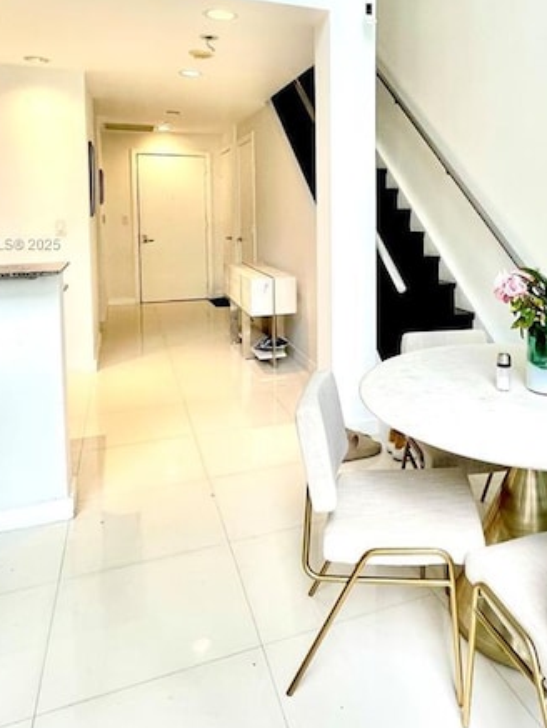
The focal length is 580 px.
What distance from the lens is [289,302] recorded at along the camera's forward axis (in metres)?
4.90

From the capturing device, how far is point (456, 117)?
375 cm

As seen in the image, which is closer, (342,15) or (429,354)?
(429,354)

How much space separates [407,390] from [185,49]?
290 cm

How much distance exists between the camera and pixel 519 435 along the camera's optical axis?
5.03 feet

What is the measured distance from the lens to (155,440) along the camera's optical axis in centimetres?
370

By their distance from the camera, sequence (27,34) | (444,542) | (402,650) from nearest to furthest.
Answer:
(444,542) → (402,650) → (27,34)

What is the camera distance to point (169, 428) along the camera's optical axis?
3.87 m

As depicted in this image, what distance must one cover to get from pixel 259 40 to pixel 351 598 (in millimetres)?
3075

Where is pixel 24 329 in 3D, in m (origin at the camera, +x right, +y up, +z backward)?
(-1.04, 0.20, -2.74)

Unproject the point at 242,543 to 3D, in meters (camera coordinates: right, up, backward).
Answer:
(-0.09, -0.69, -2.61)

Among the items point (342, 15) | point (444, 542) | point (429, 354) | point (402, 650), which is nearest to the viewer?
point (444, 542)

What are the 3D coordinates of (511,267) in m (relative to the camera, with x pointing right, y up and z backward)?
(1.50, 0.61, -3.39)

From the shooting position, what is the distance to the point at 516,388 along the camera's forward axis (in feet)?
6.30

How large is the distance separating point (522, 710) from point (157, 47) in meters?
3.81

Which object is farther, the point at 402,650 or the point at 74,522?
the point at 74,522

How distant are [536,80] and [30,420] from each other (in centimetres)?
318

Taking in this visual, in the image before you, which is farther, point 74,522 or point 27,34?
point 27,34

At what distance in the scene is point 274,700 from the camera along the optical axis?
6.11 ft

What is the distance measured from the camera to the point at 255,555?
2.53 meters

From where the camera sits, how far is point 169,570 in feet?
8.18

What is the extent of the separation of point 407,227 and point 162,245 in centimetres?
442

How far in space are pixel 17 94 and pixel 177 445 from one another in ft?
9.47
